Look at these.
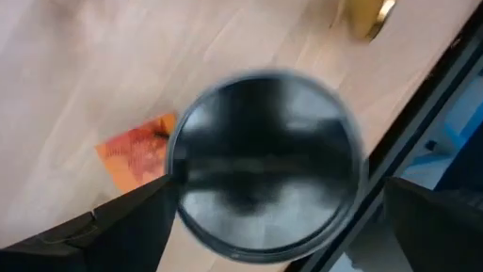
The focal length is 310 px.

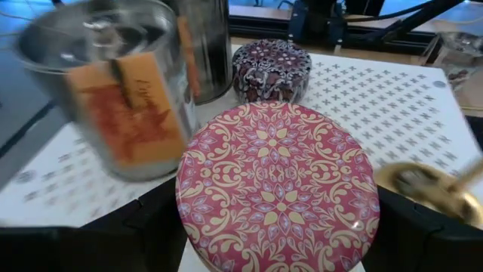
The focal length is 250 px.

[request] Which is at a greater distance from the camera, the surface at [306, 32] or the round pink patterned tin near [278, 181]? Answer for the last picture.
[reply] the surface at [306, 32]
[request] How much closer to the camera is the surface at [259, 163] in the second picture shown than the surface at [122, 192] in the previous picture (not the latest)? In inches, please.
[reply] 5.3 inches
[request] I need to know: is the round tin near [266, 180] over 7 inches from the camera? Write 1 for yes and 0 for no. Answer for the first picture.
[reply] 0
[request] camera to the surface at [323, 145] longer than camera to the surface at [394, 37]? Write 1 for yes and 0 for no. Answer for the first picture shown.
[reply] 0
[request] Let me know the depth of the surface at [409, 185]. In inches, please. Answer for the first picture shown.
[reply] ~3.7 inches
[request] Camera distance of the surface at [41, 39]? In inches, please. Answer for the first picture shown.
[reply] ~7.5 inches
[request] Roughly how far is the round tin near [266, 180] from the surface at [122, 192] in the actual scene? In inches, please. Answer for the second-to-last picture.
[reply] ~5.1 inches
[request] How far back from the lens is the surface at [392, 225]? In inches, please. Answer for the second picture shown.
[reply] ~2.7 inches
